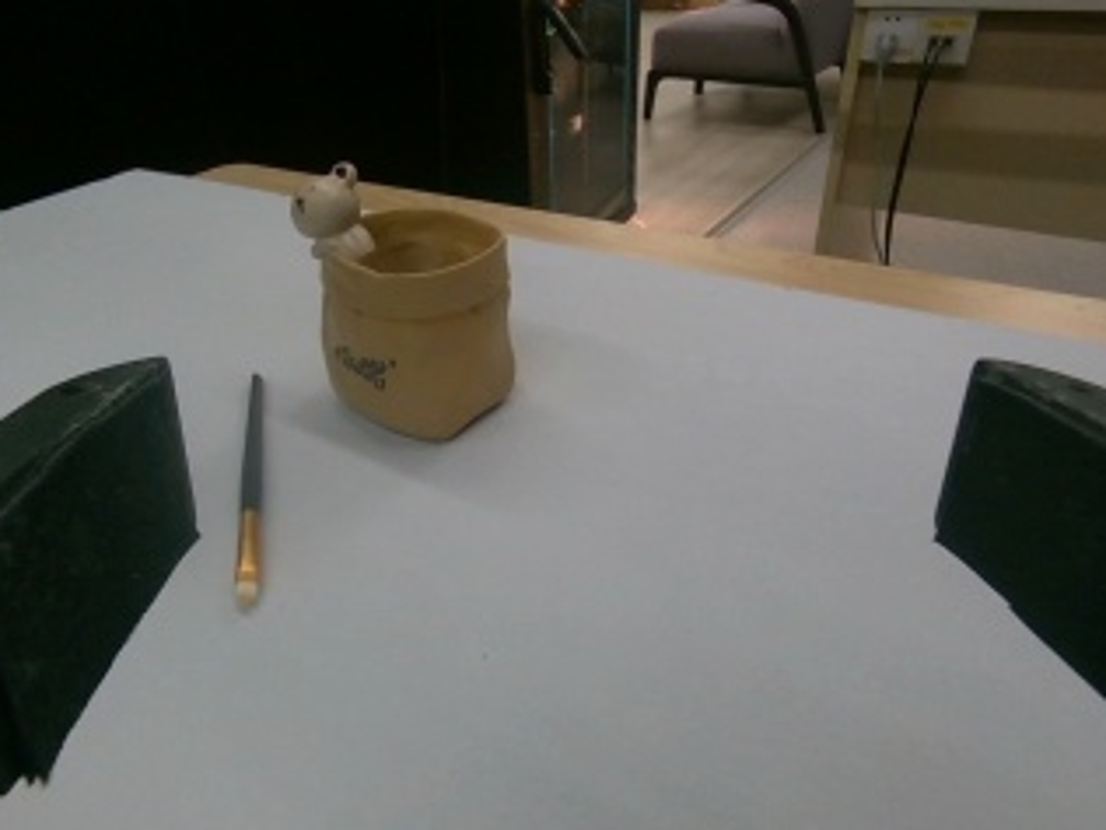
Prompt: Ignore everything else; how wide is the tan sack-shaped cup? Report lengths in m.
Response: 0.08

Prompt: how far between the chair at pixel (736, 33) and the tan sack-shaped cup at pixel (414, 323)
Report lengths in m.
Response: 3.22

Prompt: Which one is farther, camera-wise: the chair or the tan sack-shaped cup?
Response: chair

